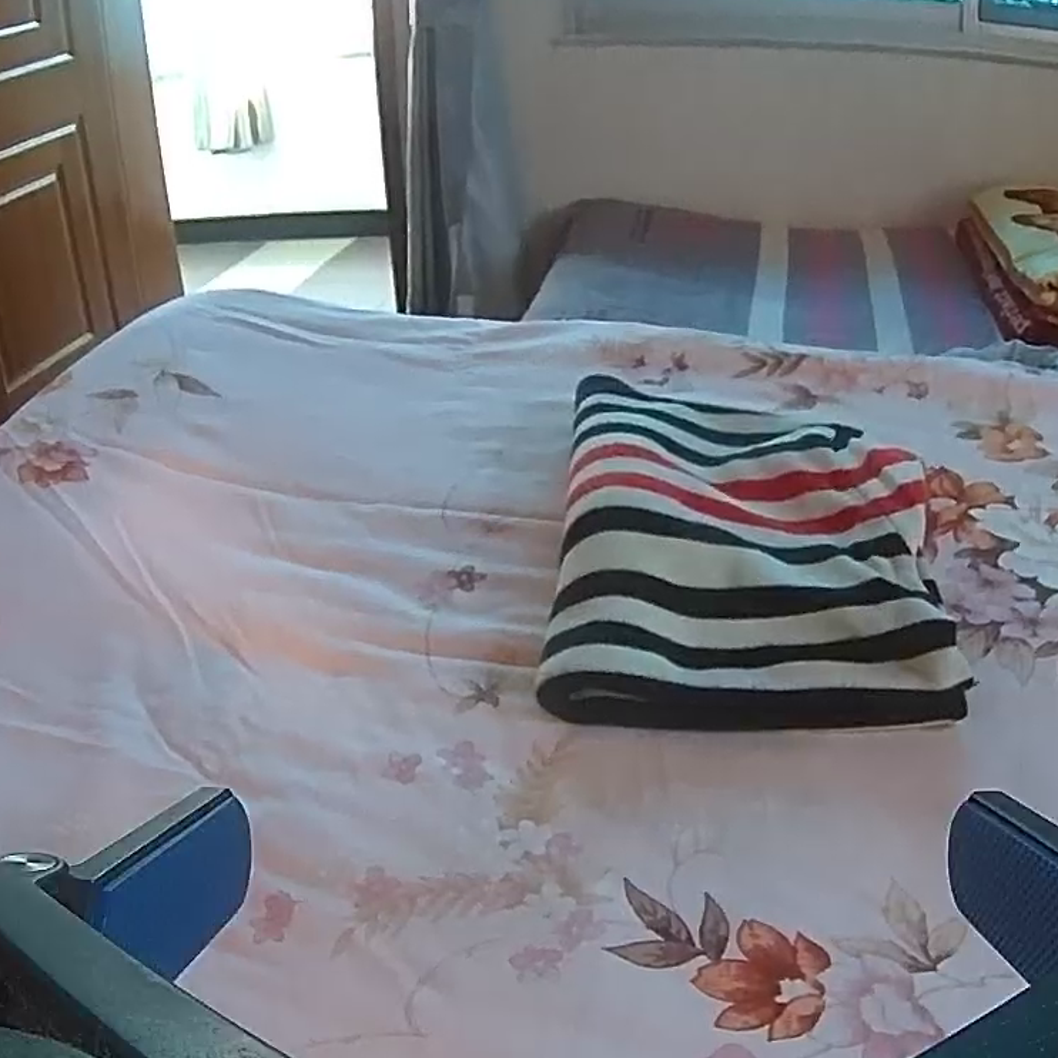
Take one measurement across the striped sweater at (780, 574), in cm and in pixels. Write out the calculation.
True size ~ 20.2 cm
Edges: (563, 545), (936, 596)
Size in the image = sqrt((936 - 563)**2 + (596 - 545)**2) = 376 px
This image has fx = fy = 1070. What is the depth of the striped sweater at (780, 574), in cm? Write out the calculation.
Depth = focal length * true size / size in the image = 1070 * 20.2 / 376 = 57.5 cm
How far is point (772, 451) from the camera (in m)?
0.67
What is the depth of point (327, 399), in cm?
78.8
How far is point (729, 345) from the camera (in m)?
0.88
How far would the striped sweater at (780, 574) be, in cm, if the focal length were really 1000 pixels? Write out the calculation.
Depth = focal length * true size / size in the image = 1000 * 20.2 / 376 = 53.7 cm
